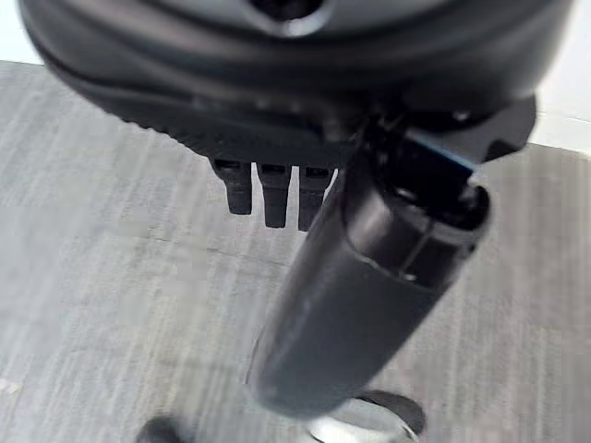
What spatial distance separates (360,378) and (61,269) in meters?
0.762

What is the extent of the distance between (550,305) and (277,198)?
2.200 ft

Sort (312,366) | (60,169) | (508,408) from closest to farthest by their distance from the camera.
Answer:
1. (312,366)
2. (508,408)
3. (60,169)

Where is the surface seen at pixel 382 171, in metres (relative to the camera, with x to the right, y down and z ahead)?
(0.014, -0.012, 0.052)

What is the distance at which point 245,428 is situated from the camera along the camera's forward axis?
51.2cm

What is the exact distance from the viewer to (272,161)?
8.6cm

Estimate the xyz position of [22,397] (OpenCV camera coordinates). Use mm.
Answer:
(-559, 323, 535)

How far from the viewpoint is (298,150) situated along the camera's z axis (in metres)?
0.077

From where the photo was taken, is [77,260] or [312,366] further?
[77,260]

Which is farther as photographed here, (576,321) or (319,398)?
(576,321)

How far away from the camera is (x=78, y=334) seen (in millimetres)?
566

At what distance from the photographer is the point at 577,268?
0.577 metres

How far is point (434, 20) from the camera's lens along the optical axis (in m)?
0.038

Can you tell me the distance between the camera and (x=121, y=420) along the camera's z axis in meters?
0.521

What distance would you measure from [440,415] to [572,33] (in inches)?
27.85

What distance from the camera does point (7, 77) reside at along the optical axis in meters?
0.770

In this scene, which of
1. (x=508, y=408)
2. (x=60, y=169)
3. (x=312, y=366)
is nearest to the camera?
(x=312, y=366)

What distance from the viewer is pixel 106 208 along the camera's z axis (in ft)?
2.099

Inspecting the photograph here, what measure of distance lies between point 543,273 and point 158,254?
0.815 m

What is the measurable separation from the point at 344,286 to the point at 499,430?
0.659 m

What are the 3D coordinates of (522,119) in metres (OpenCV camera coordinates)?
(0.040, -0.021, 0.051)

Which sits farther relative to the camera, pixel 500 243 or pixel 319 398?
pixel 500 243

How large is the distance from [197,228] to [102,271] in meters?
0.215
